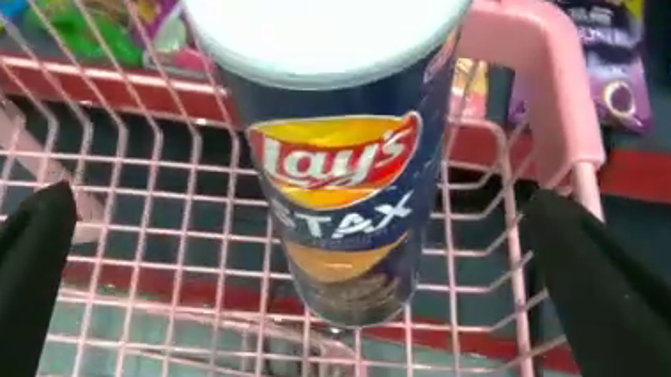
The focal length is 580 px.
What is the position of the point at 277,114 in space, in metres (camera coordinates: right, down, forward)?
(-0.015, -0.019, 0.147)

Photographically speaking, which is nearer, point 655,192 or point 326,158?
point 326,158

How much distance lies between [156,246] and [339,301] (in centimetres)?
62.0

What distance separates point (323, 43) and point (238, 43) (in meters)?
0.02

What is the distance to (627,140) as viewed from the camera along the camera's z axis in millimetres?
495

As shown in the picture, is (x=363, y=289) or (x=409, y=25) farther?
(x=363, y=289)

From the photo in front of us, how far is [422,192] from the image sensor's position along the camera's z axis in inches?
8.03

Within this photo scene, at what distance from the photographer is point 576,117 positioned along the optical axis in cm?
23.5

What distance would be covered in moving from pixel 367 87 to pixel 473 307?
756 millimetres

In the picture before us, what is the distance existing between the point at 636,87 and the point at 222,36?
1.505 feet

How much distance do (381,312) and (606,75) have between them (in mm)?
337

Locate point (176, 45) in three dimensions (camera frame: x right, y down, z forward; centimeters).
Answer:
(-14.2, -12.7, 50.8)

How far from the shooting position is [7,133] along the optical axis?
43.1 cm

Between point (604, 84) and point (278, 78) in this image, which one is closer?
point (278, 78)

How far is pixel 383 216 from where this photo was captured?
197 mm

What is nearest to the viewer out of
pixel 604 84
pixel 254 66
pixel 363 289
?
pixel 254 66

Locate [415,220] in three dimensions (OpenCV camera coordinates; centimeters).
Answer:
(2.9, 1.2, 21.9)

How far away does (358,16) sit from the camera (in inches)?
5.45

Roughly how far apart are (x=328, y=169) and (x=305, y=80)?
0.122 ft

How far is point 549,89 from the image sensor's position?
250 millimetres

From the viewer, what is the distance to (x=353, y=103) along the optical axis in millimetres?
143

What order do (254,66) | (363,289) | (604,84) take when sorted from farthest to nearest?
(604,84)
(363,289)
(254,66)

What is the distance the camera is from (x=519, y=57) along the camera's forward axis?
0.874 feet
